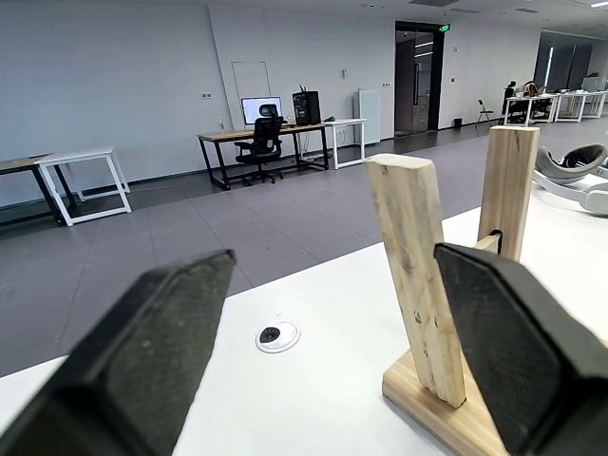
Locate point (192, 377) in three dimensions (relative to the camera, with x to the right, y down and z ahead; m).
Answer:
(-0.030, 0.033, 0.070)

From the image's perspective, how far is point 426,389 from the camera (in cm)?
25.0

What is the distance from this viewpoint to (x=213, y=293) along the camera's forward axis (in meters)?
0.083

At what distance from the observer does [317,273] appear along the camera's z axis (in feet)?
1.599

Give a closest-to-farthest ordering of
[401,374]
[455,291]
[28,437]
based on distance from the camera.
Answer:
[28,437] < [455,291] < [401,374]

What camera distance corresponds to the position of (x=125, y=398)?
50 millimetres

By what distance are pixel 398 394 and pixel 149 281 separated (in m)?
0.257

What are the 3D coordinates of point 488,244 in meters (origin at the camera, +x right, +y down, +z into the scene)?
(0.165, 0.002, 0.272)

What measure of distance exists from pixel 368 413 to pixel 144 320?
0.272 m

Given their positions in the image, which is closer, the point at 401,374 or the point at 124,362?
the point at 124,362

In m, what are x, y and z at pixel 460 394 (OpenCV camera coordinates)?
(0.116, 0.121, 0.230)

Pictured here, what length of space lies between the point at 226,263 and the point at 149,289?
33 millimetres

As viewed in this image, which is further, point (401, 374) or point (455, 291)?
point (401, 374)

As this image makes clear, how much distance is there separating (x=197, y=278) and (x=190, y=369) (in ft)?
0.071

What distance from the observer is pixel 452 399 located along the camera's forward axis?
23.0cm

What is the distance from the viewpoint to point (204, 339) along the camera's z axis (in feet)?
0.252

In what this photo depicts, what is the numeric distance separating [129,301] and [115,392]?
0.70 inches

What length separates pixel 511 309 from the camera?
0.060 m

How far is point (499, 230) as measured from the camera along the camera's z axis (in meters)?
0.288

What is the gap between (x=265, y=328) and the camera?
382 mm

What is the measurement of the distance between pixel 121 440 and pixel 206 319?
32 mm

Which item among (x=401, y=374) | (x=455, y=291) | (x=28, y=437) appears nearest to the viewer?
(x=28, y=437)
